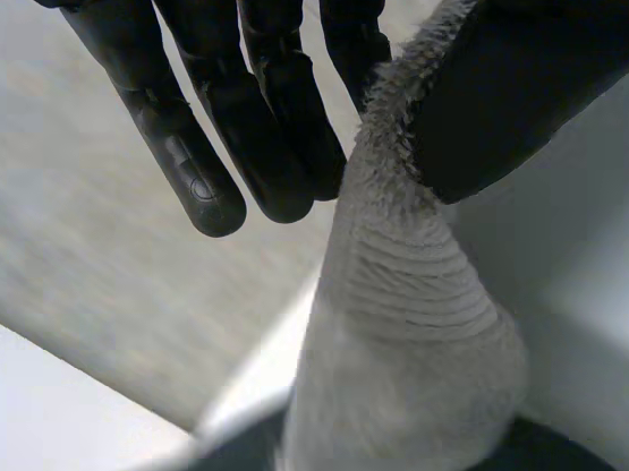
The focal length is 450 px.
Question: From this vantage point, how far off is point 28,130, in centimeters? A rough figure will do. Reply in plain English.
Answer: In camera coordinates, point 28,130 has a depth of 55 cm.

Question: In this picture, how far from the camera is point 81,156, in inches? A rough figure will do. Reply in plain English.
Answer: The distance between the lens and point 81,156 is 22 in.

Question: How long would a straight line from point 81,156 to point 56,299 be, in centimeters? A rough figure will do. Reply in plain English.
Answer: Point 81,156 and point 56,299 are 19 cm apart.

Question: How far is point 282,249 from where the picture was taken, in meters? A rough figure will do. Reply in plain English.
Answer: From the viewpoint of this photo, point 282,249 is 0.63 m away.

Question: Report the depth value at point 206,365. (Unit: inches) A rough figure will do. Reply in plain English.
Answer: Looking through the camera, point 206,365 is about 25 in away.

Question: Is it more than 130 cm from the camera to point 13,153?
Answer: no

